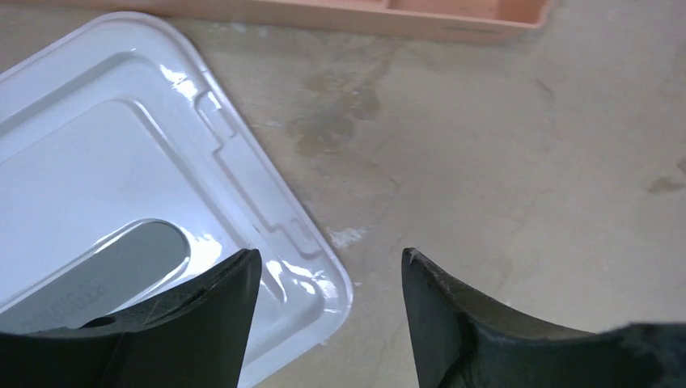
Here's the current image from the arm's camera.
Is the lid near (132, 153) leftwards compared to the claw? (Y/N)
Y
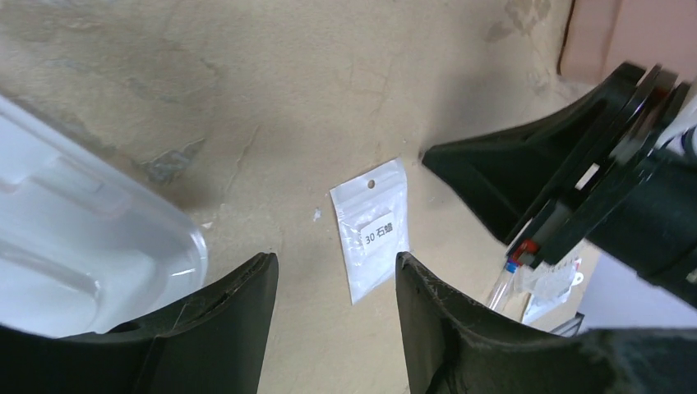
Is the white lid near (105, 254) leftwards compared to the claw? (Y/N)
Y
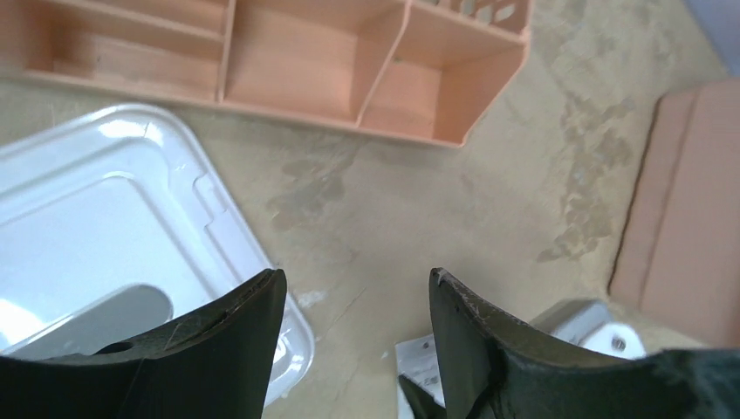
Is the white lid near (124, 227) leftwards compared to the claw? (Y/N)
Y
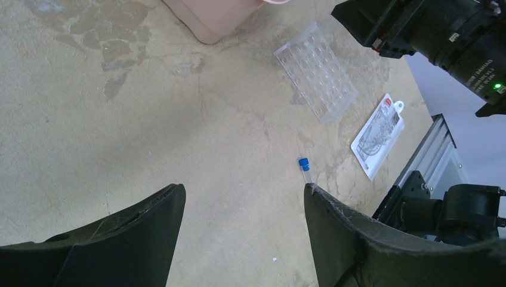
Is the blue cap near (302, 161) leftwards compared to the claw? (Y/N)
N
